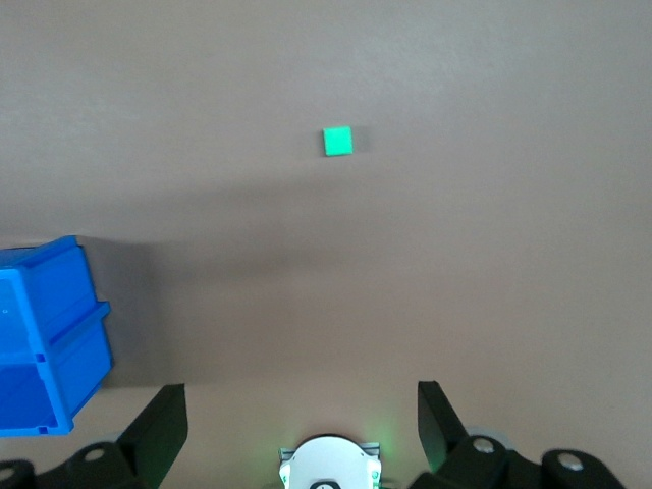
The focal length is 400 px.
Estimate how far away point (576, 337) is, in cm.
64.0
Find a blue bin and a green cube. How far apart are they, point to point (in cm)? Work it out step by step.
Blue bin: pixel (47, 335), depth ≈ 52.6 cm
Green cube: pixel (338, 140), depth ≈ 53.1 cm
Gap in the image plane ≈ 47.3 cm
Depth gap = 53.1 − 52.6 = 0.5 cm
Distance = √(gap in the image plane² + depth gap²) = √(47.3² + 0.5²) = 47.3 cm
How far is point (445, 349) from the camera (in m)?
0.656
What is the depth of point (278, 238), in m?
0.606
